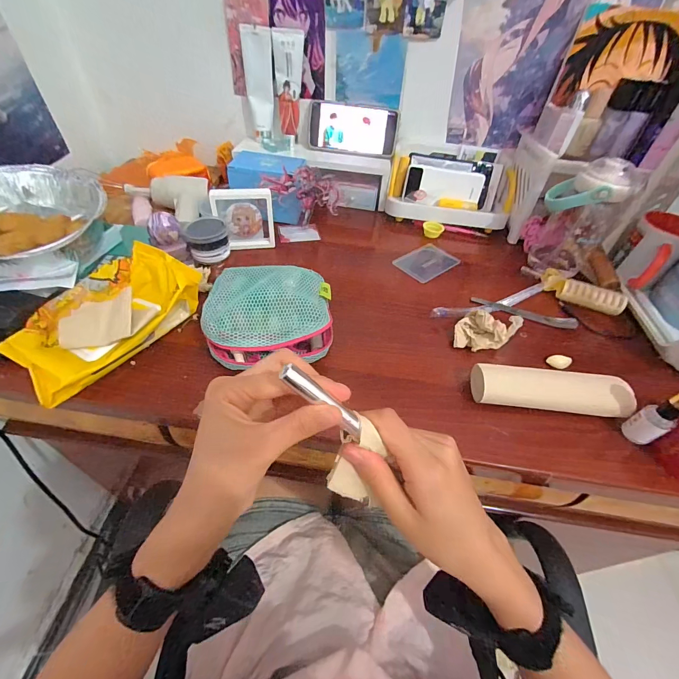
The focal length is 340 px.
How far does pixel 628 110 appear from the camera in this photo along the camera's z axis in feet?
1.827

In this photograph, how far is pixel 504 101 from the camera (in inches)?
23.37

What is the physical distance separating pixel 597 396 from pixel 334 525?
36.6 cm

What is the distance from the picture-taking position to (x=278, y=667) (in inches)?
13.38

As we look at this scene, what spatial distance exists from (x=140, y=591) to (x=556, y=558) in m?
0.443

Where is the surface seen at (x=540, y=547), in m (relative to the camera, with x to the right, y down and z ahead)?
(0.251, 0.259, 0.419)

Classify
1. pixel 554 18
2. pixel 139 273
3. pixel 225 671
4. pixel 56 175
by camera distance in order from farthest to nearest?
pixel 554 18
pixel 56 175
pixel 139 273
pixel 225 671

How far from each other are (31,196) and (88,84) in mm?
296

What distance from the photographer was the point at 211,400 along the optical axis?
0.700ft

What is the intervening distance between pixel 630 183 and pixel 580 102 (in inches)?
7.16

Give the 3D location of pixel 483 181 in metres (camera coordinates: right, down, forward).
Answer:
(0.269, -0.296, 0.630)

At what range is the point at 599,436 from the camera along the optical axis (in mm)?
391

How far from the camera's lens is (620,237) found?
563mm

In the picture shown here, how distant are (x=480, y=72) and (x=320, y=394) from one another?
0.660 metres

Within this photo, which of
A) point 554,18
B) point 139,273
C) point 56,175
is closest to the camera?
point 139,273

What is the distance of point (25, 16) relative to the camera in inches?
19.83

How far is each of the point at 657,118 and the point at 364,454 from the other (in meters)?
0.758

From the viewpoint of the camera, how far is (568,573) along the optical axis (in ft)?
1.281

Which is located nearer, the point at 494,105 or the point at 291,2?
the point at 291,2

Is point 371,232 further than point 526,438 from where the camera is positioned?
Yes

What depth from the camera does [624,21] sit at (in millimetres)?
496

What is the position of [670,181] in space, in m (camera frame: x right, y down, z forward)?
(0.485, -0.232, 0.493)

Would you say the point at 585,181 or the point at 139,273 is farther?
the point at 585,181
